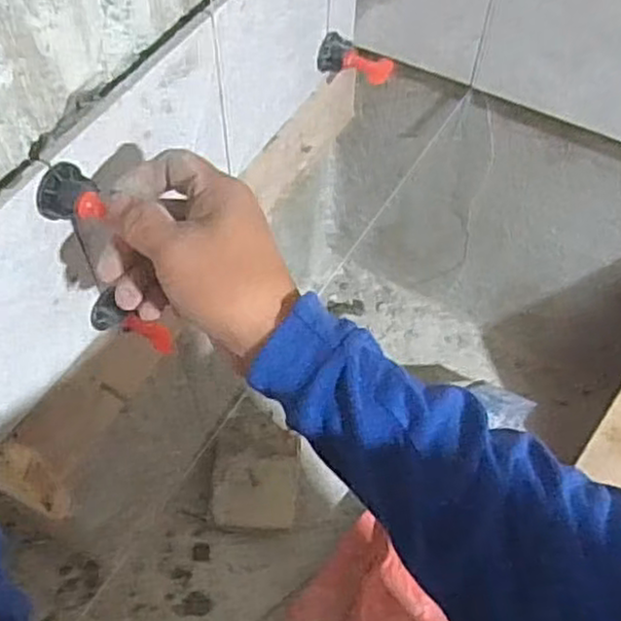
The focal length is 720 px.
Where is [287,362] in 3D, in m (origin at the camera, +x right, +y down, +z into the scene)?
(-0.010, 0.023, 0.322)

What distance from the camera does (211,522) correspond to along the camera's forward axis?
791 mm

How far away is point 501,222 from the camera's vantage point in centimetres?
77.8

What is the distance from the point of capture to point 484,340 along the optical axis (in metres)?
0.92

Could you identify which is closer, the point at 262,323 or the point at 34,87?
the point at 262,323

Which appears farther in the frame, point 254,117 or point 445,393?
point 254,117

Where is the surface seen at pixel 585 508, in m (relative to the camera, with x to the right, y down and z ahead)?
(0.113, 0.081, 0.298)

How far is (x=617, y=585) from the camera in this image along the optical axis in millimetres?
276

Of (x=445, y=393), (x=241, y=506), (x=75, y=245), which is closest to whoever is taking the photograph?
(x=445, y=393)

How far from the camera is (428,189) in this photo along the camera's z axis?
2.607 feet

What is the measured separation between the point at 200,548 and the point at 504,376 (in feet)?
1.44

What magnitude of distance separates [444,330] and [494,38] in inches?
16.52

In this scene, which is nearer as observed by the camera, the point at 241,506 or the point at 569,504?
the point at 569,504

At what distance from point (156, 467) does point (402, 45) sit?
48.0 cm

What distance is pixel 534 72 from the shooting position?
1.985 ft

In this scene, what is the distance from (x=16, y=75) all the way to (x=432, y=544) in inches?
11.96

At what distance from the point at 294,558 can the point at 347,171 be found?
43.6 centimetres

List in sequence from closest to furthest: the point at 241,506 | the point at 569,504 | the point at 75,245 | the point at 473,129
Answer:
the point at 569,504 < the point at 75,245 < the point at 473,129 < the point at 241,506

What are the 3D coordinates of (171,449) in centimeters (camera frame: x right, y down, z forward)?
(-14.9, 14.9, 76.0)

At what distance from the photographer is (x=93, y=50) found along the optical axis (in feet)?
1.33

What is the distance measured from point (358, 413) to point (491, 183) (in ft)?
1.62

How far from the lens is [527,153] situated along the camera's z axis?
0.69 metres

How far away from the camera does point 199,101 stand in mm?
479
